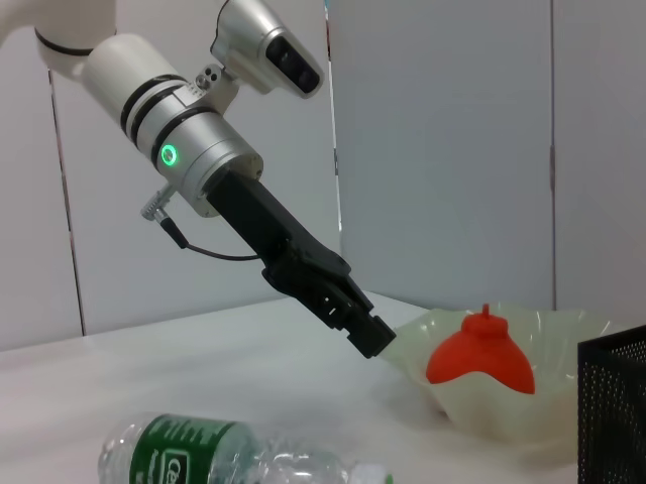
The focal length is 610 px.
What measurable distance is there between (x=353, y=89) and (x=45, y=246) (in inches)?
19.05

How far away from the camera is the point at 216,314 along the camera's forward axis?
88.9 centimetres

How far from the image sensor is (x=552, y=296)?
668mm

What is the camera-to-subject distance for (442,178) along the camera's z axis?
78.8 centimetres

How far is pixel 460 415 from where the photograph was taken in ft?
1.476

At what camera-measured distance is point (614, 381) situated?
1.012 ft

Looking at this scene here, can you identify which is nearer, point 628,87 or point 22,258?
point 628,87

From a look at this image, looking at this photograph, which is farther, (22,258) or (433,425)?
(22,258)

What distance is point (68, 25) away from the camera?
443 millimetres

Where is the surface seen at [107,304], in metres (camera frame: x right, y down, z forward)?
(-0.305, 0.083, 0.843)

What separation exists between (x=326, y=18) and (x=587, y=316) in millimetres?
619

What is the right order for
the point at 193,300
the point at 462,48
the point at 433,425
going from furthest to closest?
the point at 193,300
the point at 462,48
the point at 433,425

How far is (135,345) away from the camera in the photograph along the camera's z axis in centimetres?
75.9

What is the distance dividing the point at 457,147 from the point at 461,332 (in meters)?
0.327

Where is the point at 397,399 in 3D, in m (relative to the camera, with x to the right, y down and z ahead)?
(0.060, 0.139, 0.544)

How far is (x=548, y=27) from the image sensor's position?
2.071ft

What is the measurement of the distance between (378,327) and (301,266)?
68 millimetres

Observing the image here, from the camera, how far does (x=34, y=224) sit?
2.589 ft

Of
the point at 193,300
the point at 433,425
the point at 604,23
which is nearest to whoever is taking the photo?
the point at 433,425

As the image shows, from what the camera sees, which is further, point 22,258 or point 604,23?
point 22,258

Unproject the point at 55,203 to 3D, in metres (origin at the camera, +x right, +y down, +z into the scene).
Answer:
(-0.356, -0.052, 0.798)

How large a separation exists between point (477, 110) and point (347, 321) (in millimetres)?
408

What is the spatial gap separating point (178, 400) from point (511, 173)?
0.430m
